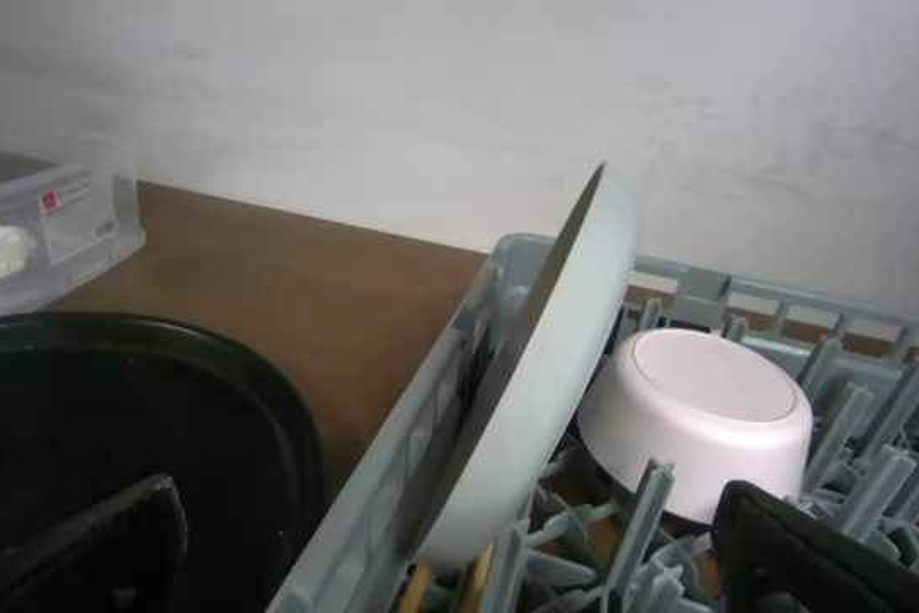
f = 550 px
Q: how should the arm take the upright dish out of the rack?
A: Pinch it by the exposed rim and lift it straight up until it clears the tines.
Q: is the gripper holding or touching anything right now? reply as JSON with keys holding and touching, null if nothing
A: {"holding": null, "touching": null}
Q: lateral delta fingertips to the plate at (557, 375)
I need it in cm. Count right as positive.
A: +3.2
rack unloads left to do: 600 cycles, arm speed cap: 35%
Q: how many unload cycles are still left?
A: 600 cycles
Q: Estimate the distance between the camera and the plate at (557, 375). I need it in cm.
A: 15.4
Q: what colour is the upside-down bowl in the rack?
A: pale pink
